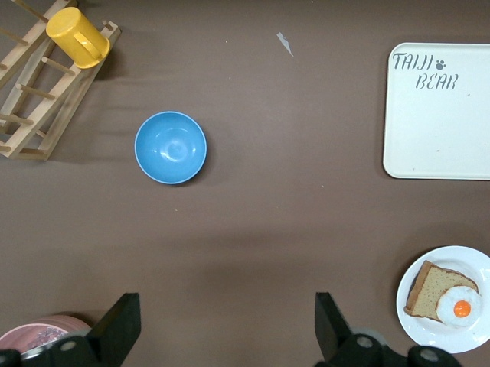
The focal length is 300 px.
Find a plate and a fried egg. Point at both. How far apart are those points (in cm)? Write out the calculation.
Plate: pixel (438, 86), depth ≈ 58.4 cm
Fried egg: pixel (460, 305), depth ≈ 57.3 cm
Offset in the image plane ≈ 43.4 cm
Depth offset = 58.4 - 57.3 = 1.1 cm
Distance = √(offset in the image plane² + depth offset²) = √(43.4² + 1.1²) = 43.4 cm
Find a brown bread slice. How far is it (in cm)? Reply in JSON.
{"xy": [434, 279], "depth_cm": 57.6}
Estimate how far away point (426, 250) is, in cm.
60.8
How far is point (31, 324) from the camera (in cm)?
54.3
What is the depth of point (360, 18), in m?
0.579
